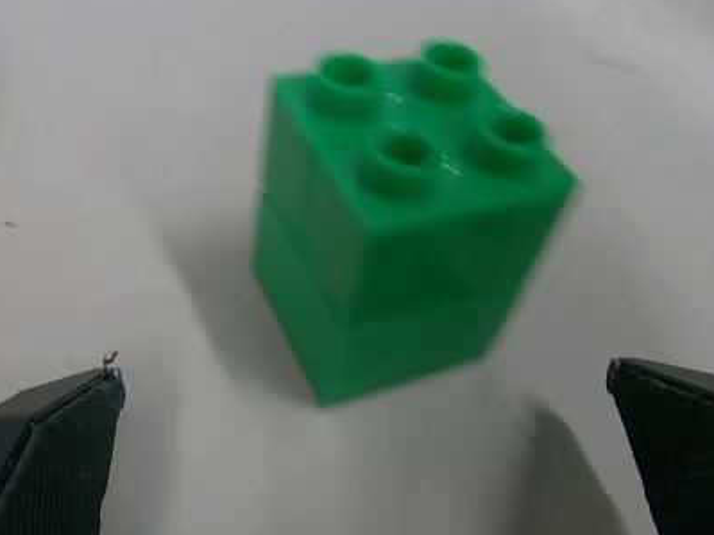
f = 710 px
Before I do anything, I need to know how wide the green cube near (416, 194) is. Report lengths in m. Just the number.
0.047
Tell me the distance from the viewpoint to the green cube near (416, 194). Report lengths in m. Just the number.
0.084
